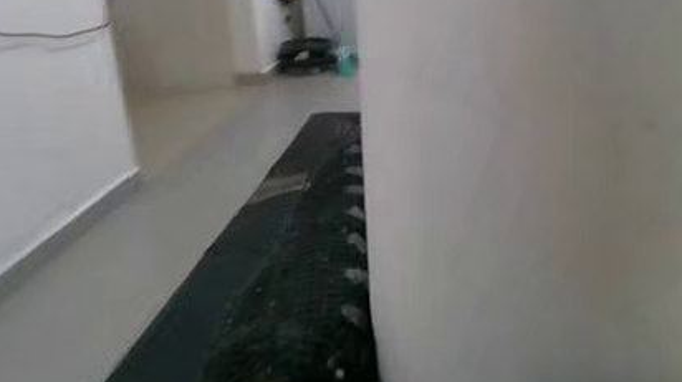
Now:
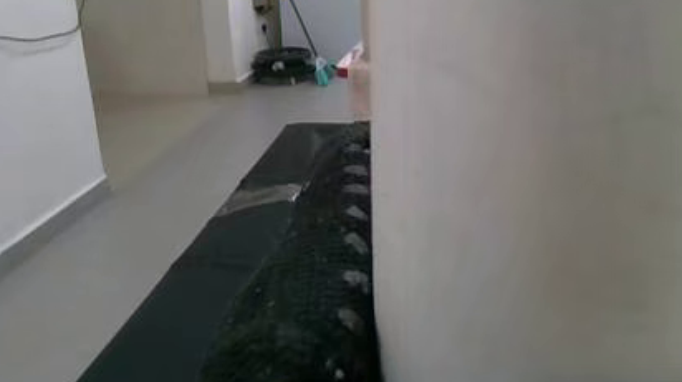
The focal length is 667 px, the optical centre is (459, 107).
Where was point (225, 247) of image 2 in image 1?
[256, 235]
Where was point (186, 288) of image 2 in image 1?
[219, 276]
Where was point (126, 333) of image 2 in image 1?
[163, 319]
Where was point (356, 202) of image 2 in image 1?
on the gripper
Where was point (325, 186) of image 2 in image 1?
on the gripper
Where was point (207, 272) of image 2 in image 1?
[239, 260]
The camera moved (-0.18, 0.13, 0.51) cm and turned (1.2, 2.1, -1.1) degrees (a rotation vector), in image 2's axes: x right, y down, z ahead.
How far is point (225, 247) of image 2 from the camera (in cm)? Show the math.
Same point in image 1: (256, 235)
Lens distortion: small
With the camera's turn undone = (256, 235) rotated by (-1.2, -2.1, 1.1) degrees = (225, 247)
Disparity in x = 225 - 225 = 0 px, too small to triangulate
Estimated depth ≈ 53.0 cm
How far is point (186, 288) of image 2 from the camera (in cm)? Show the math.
Same point in image 1: (219, 276)
Lens distortion: small
With the camera's turn undone = (219, 276) rotated by (-1.2, -2.1, 1.1) degrees = (186, 288)
Disparity in x = 186 - 186 = 0 px, too small to triangulate
Estimated depth ≈ 47.1 cm
